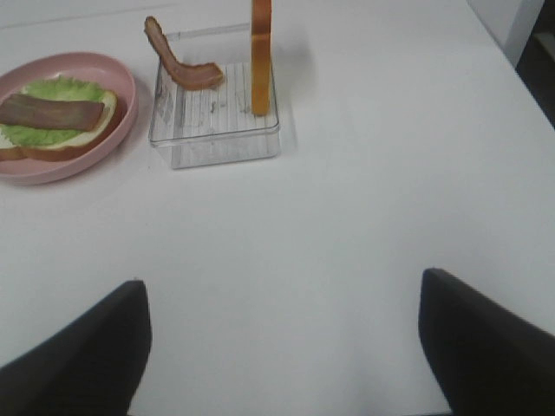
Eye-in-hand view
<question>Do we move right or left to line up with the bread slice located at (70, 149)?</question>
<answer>left</answer>
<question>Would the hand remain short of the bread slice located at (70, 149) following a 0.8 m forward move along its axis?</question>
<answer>no</answer>
